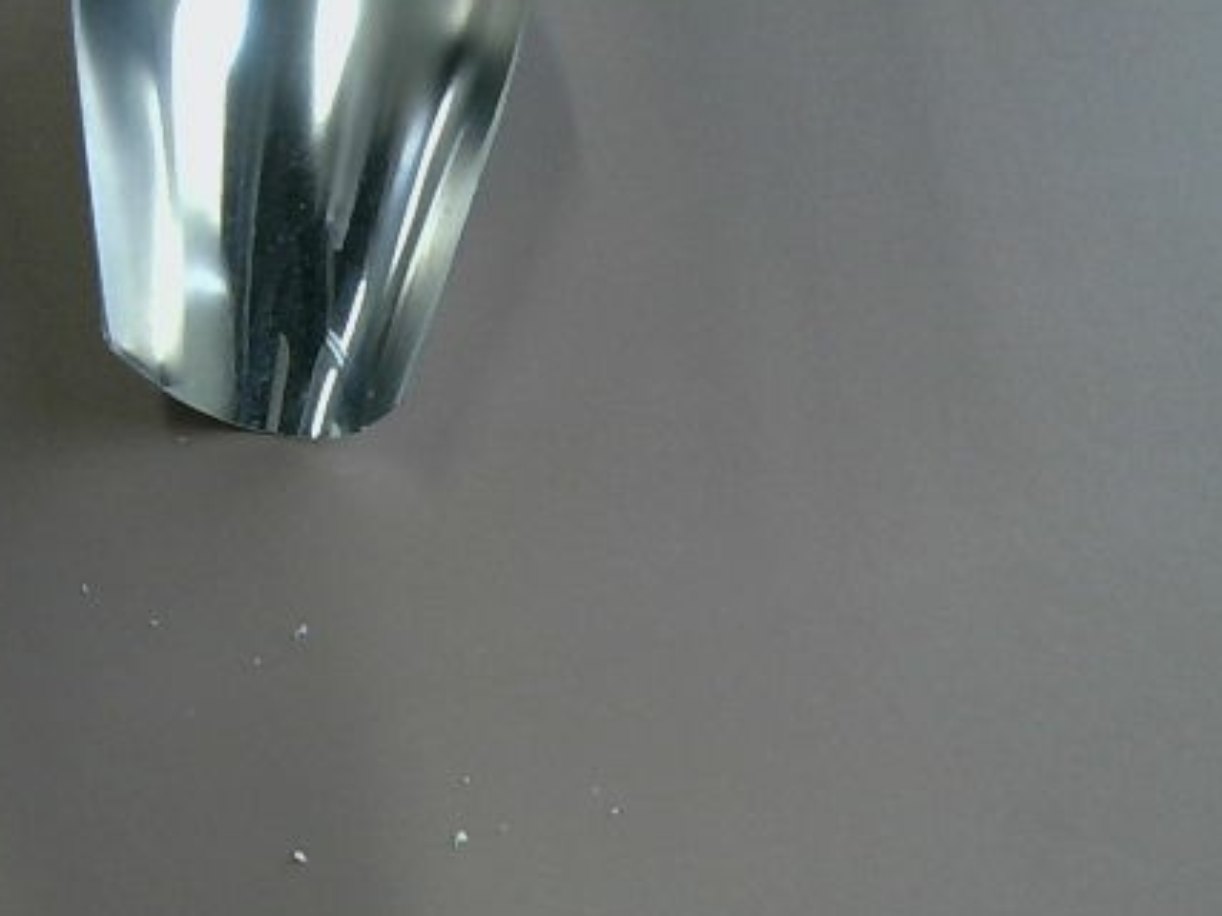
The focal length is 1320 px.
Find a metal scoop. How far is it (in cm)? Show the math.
Location: (293, 55)
Edges: (90, 167), (482, 167)
Apparent size = 482 − 90 = 392 px
True size ≈ 8.5 cm
Distance = focal length × true size ÷ apparent size = 1320 × 8.5 ÷ 392 = 28.6 cm
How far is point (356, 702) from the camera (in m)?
0.32
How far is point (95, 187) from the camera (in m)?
0.29
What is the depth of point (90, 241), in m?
0.32
